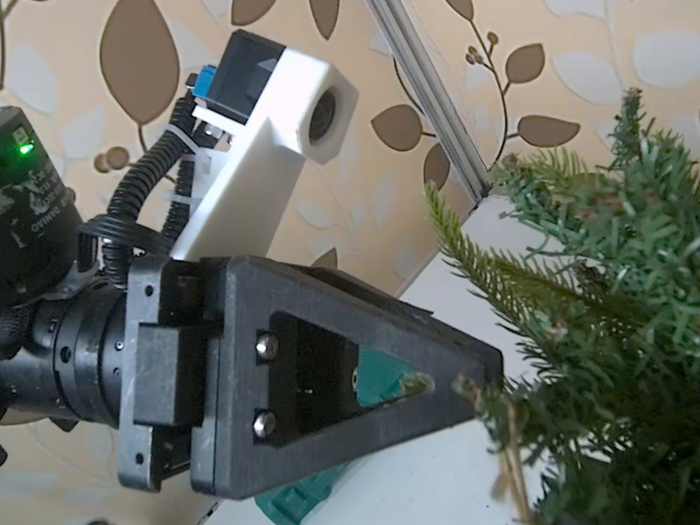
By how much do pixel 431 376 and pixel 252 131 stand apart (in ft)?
0.344

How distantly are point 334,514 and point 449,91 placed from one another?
590mm

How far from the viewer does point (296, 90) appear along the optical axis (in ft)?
0.627

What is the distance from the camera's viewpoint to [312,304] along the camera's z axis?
6.23 inches

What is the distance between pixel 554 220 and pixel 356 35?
68.4 cm

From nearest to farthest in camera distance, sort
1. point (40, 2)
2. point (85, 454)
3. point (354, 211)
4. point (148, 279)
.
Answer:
point (148, 279), point (40, 2), point (85, 454), point (354, 211)

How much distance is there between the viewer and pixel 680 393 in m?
0.159

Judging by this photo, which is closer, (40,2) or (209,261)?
(209,261)

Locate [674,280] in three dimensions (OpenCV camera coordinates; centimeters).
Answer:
(9.0, 0.4, 15.3)

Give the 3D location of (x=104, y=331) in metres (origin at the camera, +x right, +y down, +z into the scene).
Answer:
(-0.089, 0.023, 0.189)

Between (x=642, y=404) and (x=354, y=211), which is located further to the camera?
(x=354, y=211)

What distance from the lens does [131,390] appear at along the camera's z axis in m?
0.163

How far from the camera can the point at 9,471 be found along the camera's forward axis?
0.682 m

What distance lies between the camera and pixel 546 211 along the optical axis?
0.612ft

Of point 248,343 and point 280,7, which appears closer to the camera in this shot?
point 248,343

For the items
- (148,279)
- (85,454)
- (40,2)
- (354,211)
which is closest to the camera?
(148,279)

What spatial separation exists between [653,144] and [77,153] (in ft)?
2.092

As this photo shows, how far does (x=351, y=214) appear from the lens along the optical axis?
2.801 feet

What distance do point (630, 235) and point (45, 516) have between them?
2.672ft

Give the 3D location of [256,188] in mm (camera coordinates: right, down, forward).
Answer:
(-36, -27, 205)

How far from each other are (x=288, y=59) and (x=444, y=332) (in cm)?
10.6

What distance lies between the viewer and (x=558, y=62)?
650mm

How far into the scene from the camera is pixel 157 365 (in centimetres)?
16.0
